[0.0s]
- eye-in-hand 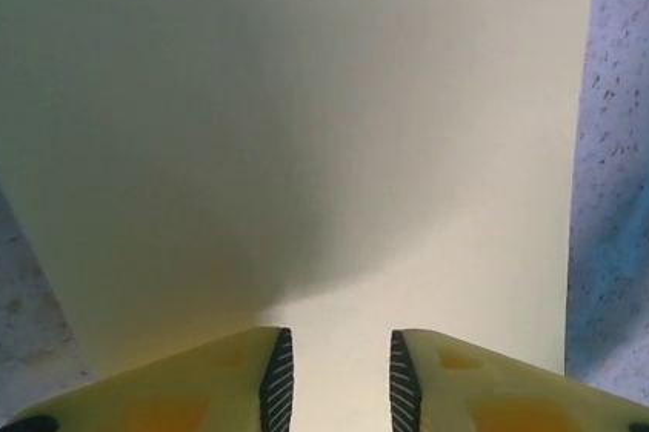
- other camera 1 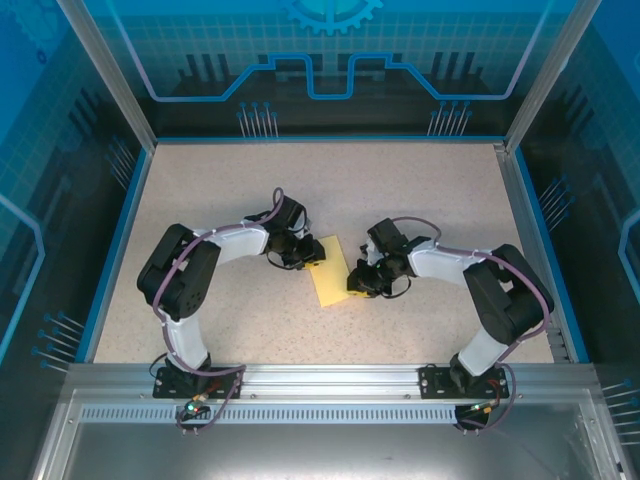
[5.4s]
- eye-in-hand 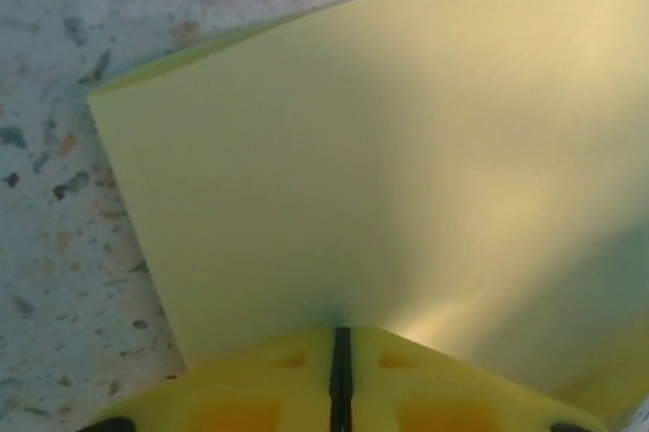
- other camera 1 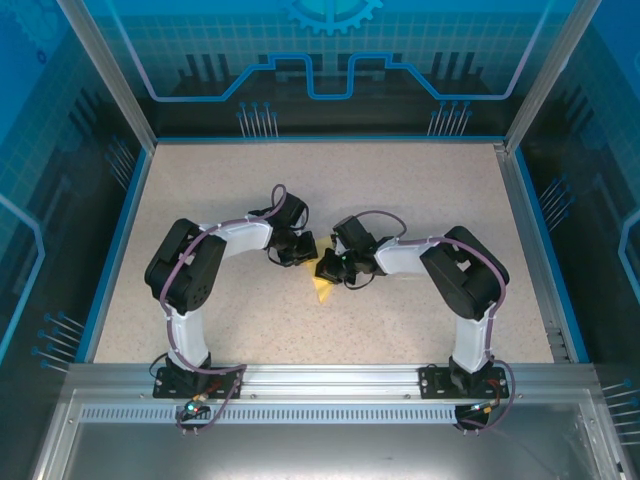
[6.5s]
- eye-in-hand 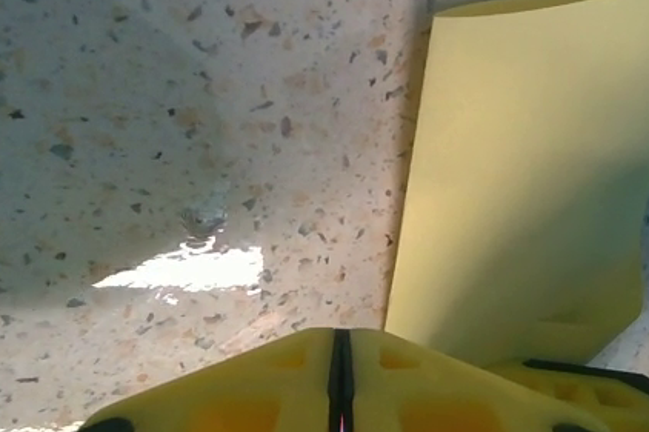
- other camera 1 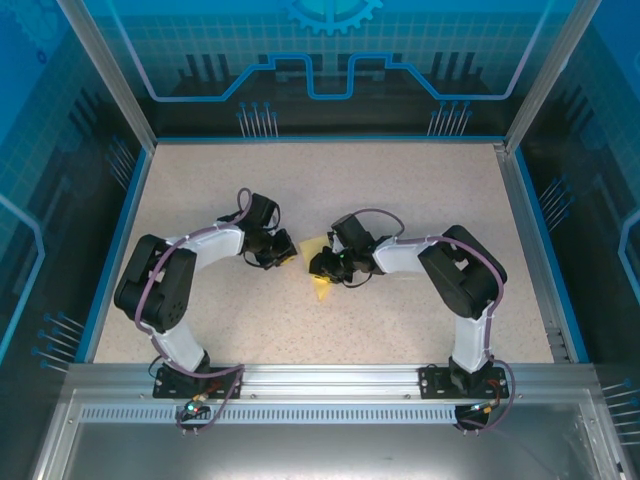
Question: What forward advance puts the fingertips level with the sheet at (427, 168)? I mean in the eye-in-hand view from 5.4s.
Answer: 0.9 centimeters.

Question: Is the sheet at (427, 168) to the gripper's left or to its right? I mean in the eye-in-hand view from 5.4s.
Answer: Right.

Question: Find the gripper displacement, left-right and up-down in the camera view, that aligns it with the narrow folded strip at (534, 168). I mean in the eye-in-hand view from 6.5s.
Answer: Right by 4.5 centimeters, then up by 0.2 centimeters.

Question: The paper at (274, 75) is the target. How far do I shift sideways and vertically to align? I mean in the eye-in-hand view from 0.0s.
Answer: Left by 1.0 centimeters, then up by 4.0 centimeters.

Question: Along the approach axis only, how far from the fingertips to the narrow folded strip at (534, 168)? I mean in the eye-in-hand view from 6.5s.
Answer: 5.6 centimeters.

